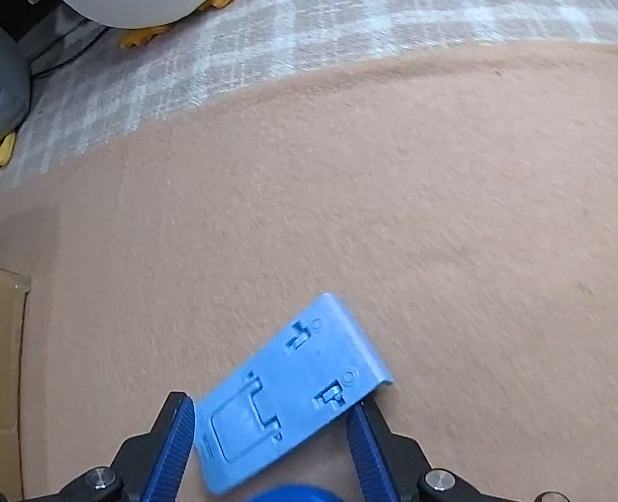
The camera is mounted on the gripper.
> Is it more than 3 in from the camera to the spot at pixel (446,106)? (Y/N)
Y.
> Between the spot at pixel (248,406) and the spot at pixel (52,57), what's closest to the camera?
The spot at pixel (248,406).
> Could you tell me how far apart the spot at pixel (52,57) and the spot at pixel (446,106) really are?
Approx. 14.6 in.
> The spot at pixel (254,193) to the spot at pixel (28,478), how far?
Approx. 8.8 in.
